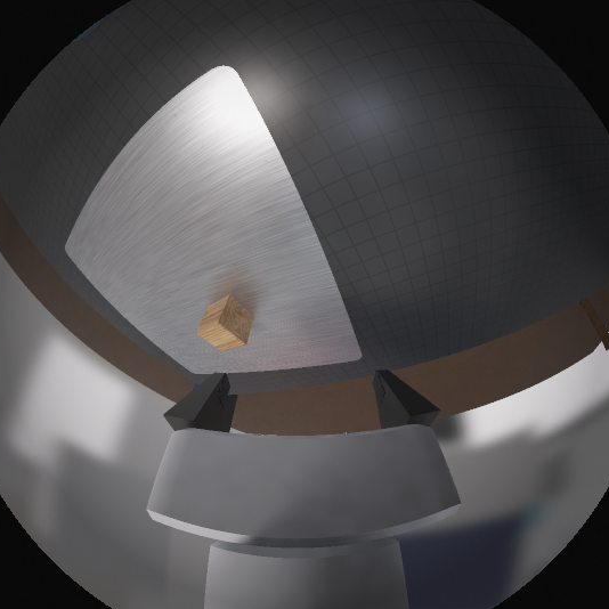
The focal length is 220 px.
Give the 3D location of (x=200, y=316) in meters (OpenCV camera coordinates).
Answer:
(-0.126, 0.014, 0.245)

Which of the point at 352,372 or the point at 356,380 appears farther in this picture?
the point at 356,380

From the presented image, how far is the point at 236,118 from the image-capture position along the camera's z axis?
0.098m

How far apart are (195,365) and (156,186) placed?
313 millimetres

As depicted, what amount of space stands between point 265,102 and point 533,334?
265.6cm

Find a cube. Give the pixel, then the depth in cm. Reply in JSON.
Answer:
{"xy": [226, 324], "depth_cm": 19.5}

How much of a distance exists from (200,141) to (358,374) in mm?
337

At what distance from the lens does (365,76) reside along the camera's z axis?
0.074 m

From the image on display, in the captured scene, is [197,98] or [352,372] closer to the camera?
[197,98]

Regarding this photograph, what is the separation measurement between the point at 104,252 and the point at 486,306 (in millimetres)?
446

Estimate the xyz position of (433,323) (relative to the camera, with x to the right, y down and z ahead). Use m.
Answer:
(0.147, 0.020, 0.219)

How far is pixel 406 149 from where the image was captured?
0.346 feet

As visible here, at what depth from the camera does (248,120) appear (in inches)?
3.94

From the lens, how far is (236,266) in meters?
0.187

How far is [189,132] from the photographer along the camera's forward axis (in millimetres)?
103

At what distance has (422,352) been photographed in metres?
0.264

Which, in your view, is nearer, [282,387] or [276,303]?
[276,303]

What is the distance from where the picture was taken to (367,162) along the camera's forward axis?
0.116m
